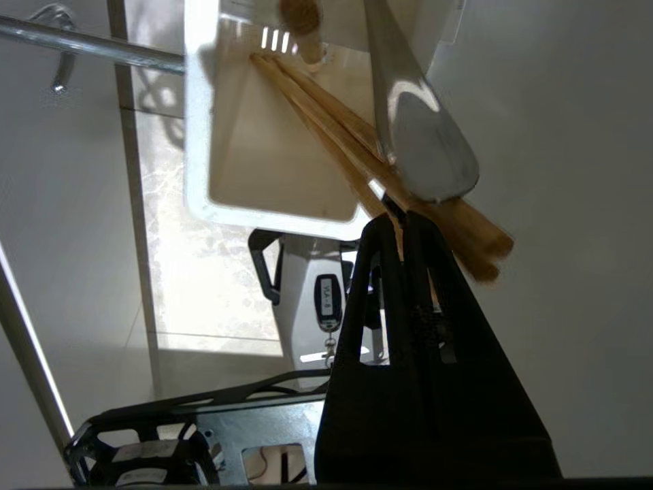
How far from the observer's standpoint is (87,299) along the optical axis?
2.372 ft

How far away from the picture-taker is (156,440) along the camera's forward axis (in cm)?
39.7

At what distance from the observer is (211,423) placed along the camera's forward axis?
15.46 inches

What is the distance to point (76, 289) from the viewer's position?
671 mm

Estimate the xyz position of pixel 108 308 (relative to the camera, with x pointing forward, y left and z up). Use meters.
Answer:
(0.837, 0.395, -0.116)

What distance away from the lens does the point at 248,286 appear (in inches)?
44.49

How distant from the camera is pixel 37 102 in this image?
50.0 cm

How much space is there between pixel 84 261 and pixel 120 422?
1.202 feet

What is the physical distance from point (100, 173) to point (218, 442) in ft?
1.668

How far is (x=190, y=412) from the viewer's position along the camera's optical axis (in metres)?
0.392

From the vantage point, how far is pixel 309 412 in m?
0.393

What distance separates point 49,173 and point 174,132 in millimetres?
342

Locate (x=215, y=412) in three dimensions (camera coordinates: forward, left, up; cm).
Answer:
(39.0, 9.6, -14.5)

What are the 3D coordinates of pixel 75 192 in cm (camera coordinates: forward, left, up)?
(63.0, 33.8, 7.1)

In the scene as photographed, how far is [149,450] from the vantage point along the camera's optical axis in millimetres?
389
